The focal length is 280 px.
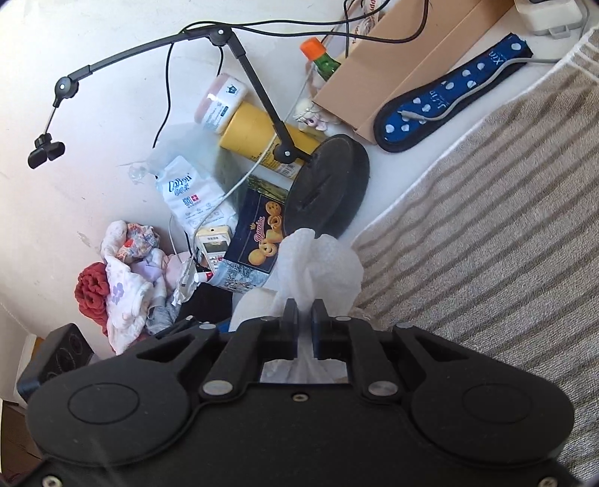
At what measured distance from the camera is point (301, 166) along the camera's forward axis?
16.79 inches

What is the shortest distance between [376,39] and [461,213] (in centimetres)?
15.7

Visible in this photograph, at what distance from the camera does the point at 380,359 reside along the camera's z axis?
0.067 meters

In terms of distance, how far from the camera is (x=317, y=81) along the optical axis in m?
0.299

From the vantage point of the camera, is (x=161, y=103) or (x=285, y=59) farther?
(x=161, y=103)

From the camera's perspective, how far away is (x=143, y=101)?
0.417 meters

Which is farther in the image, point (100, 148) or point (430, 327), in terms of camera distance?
point (100, 148)

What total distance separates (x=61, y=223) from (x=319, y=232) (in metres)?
0.864

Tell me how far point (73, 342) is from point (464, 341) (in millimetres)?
282

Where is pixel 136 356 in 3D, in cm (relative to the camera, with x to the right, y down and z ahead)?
(-4.5, 3.2, 6.2)

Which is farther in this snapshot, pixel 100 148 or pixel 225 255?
pixel 100 148

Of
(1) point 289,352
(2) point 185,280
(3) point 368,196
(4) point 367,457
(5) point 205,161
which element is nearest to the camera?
(4) point 367,457

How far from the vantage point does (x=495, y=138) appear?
0.163 m

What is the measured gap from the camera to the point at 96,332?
1265mm

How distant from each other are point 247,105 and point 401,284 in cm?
33.3

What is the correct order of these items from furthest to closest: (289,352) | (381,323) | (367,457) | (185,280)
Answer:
(185,280), (381,323), (289,352), (367,457)

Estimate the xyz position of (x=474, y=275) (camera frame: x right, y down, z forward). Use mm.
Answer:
(112, 22, 154)

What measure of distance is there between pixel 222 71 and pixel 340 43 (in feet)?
0.662

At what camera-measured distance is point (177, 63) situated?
37.1 cm

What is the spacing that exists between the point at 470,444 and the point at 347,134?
37.4 centimetres

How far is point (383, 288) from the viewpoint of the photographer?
22.3cm

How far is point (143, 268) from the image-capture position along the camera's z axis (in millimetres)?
566

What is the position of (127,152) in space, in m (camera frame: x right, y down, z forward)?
(-0.374, -0.191, 0.497)
